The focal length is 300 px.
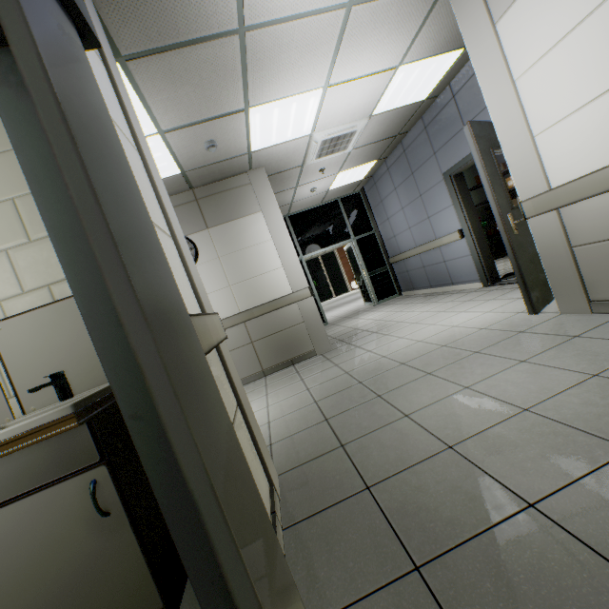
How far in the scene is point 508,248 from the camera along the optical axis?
3.09 m

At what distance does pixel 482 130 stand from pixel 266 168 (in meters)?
3.30

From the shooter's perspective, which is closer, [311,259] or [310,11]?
[310,11]

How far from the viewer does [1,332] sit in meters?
1.61

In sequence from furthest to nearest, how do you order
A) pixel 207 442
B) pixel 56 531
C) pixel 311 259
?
pixel 311 259
pixel 56 531
pixel 207 442

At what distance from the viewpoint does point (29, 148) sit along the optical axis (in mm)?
938

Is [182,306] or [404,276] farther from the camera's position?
[404,276]

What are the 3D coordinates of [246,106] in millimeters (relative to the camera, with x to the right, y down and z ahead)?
(-661, -2277, 3494)

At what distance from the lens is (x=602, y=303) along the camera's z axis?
255 centimetres

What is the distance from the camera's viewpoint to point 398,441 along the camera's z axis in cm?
189

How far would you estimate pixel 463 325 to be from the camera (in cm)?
372

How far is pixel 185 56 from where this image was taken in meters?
2.57

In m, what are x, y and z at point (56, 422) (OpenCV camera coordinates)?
(-0.88, 0.42, 1.08)

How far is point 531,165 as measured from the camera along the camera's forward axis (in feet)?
8.80

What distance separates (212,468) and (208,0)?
3.02m

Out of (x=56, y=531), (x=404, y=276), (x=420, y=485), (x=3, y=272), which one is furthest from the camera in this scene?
(x=404, y=276)

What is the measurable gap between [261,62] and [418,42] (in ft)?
6.35

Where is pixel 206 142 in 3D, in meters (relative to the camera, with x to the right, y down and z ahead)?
(-1.23, -2.05, 3.85)

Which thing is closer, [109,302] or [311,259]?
[109,302]

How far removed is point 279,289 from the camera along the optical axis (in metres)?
5.14

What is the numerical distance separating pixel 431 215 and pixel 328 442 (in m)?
5.52

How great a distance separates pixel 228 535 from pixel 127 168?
1.06 m

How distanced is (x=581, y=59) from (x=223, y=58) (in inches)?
109
